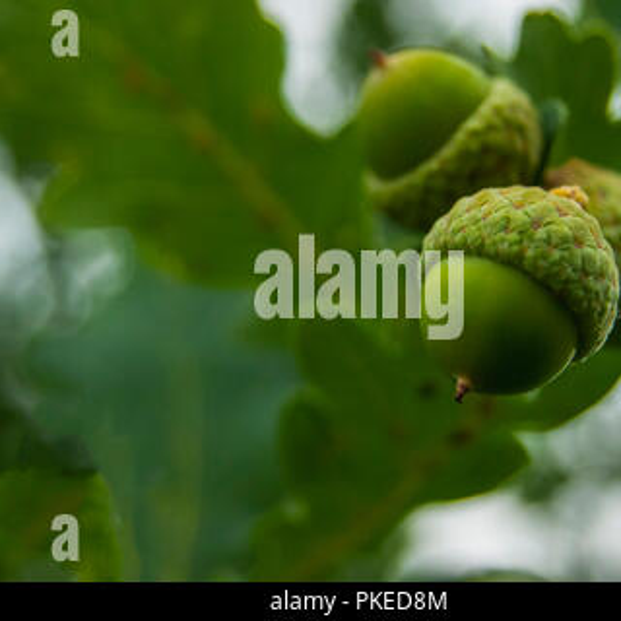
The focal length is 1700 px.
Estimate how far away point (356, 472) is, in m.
0.218
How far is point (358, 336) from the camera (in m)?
0.207
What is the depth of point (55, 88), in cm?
23.0
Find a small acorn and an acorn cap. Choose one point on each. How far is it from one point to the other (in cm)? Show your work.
Small acorn: at (522, 288), depth ≈ 15.6 cm
Acorn cap: at (540, 251), depth ≈ 15.6 cm
Gap across the image ≈ 0.4 cm
Depth gap = 15.6 − 15.6 = 0.0 cm
Total distance = √(gap across the image² + depth gap²) = √(0.4² + 0.0²) = 0.4 cm
